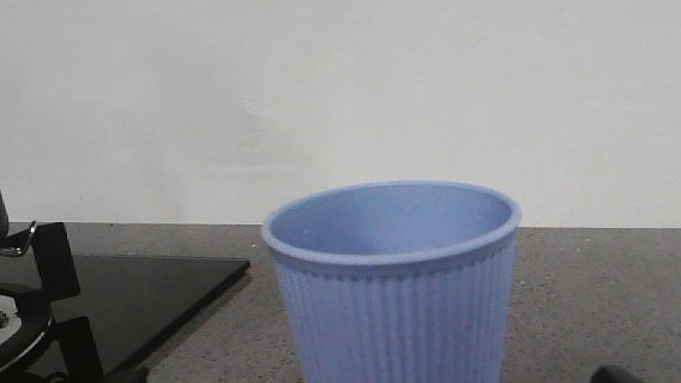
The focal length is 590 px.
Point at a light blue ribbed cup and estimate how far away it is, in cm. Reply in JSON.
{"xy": [395, 269], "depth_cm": 15.5}
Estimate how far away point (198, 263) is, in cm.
45.2
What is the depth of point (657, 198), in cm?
45.5
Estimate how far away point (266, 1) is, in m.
0.489
